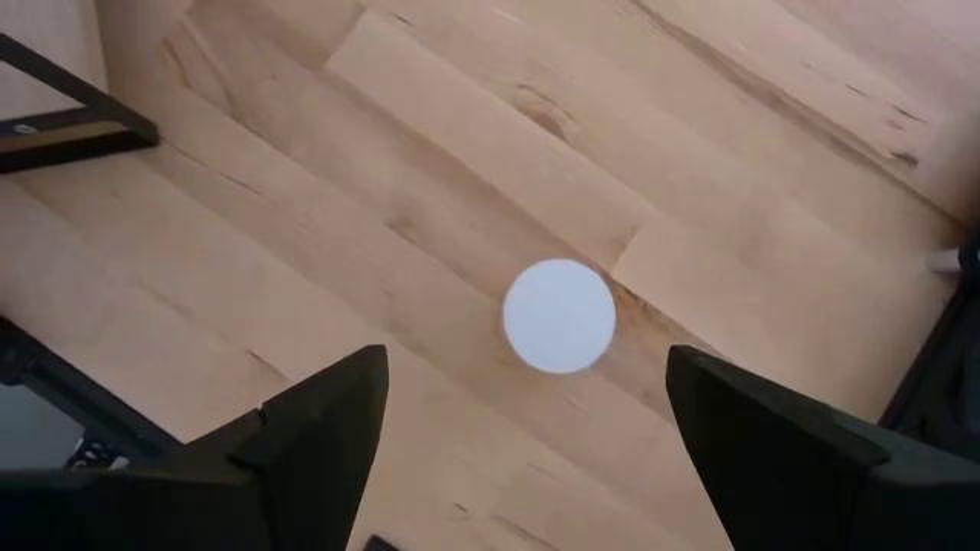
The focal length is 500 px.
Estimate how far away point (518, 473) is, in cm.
25.3
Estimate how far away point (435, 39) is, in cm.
26.3
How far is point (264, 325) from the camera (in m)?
0.253
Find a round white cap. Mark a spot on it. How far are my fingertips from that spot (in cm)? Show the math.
Where the fingertips would meet: at (535, 363), depth ≈ 10.9 cm
Round white cap: at (559, 308), depth ≈ 19.2 cm
Forward = object depth - fingertip depth = 19.2 - 10.9 = 8.3 cm
Right of the fingertips ≈ 1.8 cm
Down from the fingertips ≈ -0.7 cm
Total distance = √(forward² + right² + down²) = √(8.3² + 1.8² + (-0.7)²) = 8.5 cm
